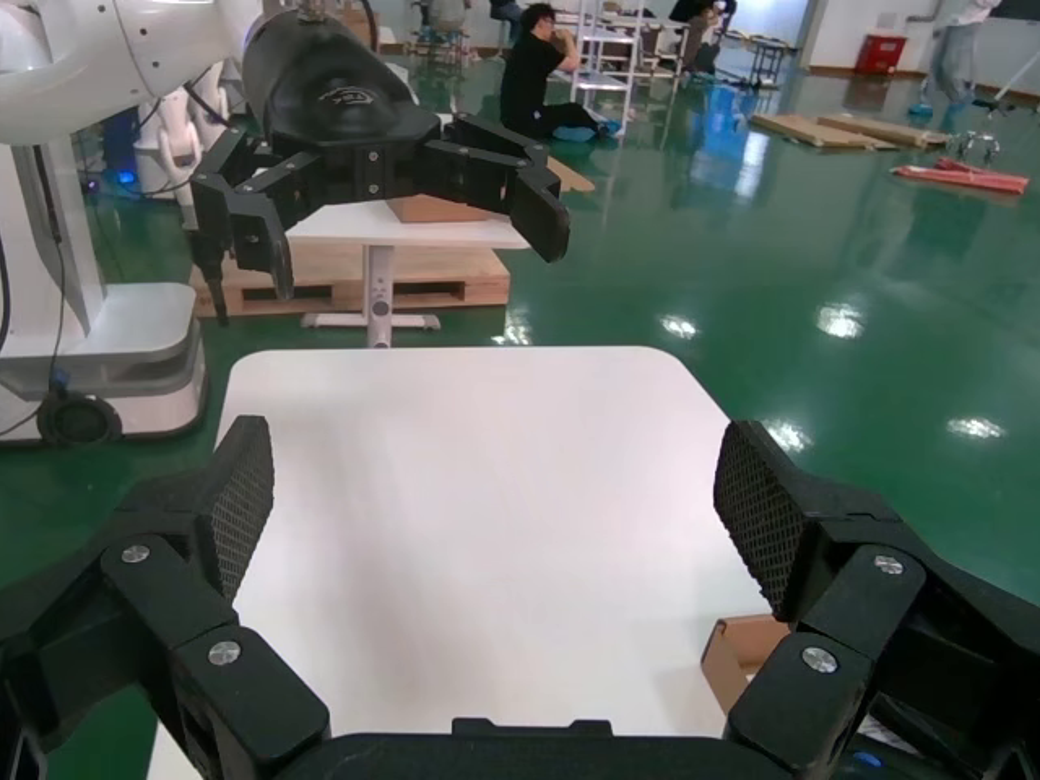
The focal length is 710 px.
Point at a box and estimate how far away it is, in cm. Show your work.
Position in the image: (738, 652)
Opposite edges: (708, 686), (762, 615)
Apparent size = √((762 − 708)² + (686 − 615)²) = 89 px
Real size ≈ 6.8 cm
Distance = focal length × real size / apparent size = 710 × 6.8 / 89 = 54.2 cm
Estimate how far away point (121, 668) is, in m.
0.100
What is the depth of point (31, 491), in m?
1.779
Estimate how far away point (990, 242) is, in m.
3.434
